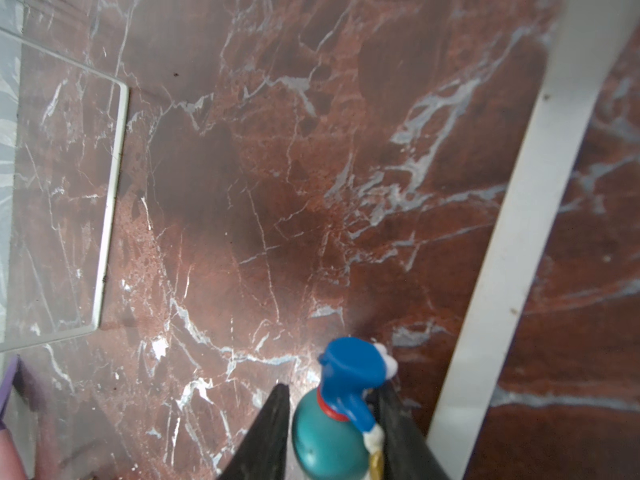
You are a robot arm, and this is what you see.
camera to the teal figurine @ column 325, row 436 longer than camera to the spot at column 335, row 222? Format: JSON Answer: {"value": false}
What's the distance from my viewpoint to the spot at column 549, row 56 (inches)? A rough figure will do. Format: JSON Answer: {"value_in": 3}
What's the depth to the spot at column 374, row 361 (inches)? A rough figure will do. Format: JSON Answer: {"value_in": 3}
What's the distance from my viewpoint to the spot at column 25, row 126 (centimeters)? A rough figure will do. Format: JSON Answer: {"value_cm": 45}
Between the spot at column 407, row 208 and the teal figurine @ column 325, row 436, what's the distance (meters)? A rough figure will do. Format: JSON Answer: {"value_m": 0.07}
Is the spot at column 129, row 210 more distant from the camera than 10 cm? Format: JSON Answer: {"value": true}
